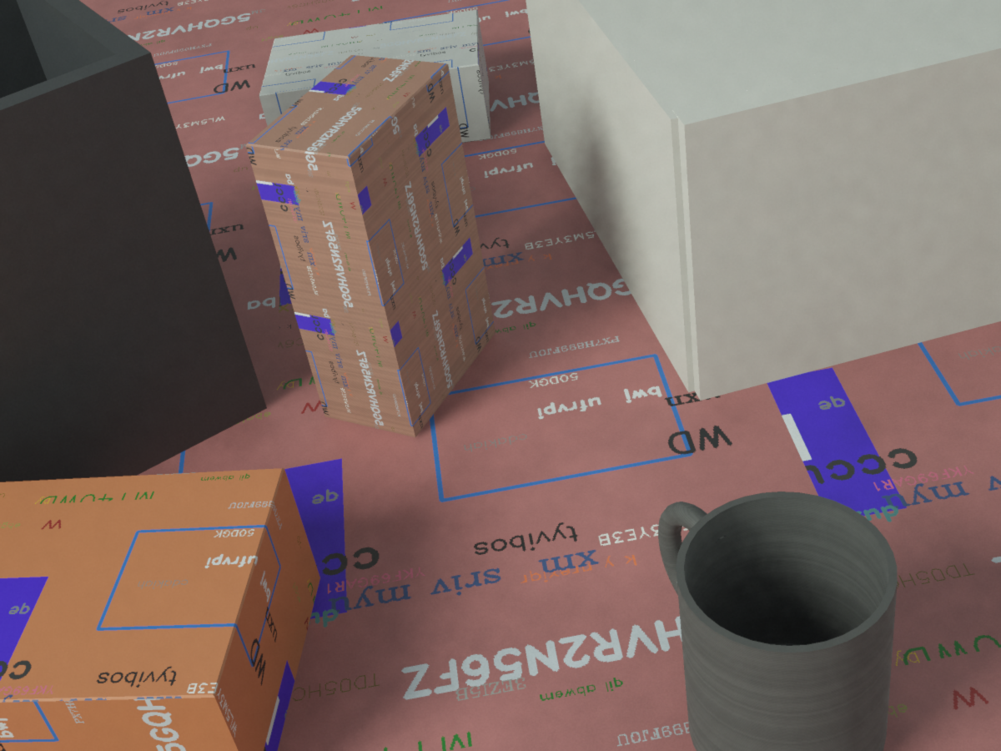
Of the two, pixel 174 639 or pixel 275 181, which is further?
pixel 275 181

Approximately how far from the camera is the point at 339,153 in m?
0.61

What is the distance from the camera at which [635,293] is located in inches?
30.62

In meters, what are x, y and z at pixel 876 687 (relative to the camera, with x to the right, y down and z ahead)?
(0.139, 0.115, 0.482)

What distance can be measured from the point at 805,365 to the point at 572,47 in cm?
23.5

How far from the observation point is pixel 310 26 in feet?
3.87

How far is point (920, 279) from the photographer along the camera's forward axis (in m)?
0.69

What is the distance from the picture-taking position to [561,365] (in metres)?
0.74

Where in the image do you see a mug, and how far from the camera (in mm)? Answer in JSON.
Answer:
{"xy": [784, 598], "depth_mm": 547}

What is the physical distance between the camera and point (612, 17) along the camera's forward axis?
70.5 cm

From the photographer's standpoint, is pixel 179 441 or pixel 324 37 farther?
pixel 324 37

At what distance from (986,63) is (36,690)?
504 mm

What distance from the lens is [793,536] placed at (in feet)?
1.72

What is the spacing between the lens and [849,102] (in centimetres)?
61.4

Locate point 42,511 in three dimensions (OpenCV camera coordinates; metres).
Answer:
(-0.207, 0.062, 0.591)

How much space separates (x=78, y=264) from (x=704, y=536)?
33.8 centimetres

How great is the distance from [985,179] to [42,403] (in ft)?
1.61

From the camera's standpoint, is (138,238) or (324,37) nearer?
(138,238)
